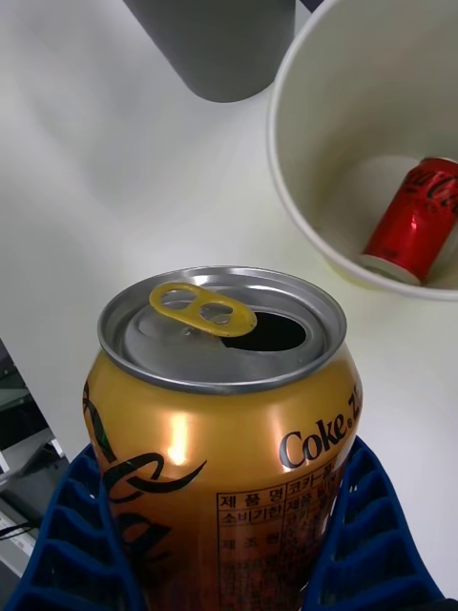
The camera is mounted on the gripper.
- distance from camera to the point at <139, 235>? (Unit: millimetres)
- 527mm or so.
- Nearer to camera: the point at <243, 165>, or the point at <310, 95>?
- The point at <310, 95> is nearer the lens.
- the depth at the point at <144, 6>? (Unit: millimetres)
- 339mm, roughly.
- What depth would a depth sensor at the camera report for the point at <262, 197>? (Unit: millimetres)
- Estimated at 491mm.
- Let me know the depth of the point at <172, 115>. (Unit: millimetres)
- I'd estimate 534mm.
- Checking: how far is the point at <139, 235> from the point at <144, 6>? (Unit: millimetres)
- Approximately 260mm.
- Along the viewing direction, how far away is the point at <36, 372>? (Unit: millimetres)
- About 546mm from the camera.
